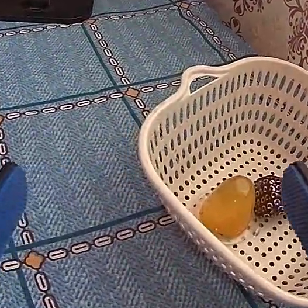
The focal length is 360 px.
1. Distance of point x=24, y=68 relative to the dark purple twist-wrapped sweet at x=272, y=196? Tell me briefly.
Estimated: 252 millimeters.
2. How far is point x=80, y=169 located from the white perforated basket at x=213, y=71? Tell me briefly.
Just about 122 millimeters.
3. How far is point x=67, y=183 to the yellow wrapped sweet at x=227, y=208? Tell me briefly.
About 114 millimeters, straight-line.
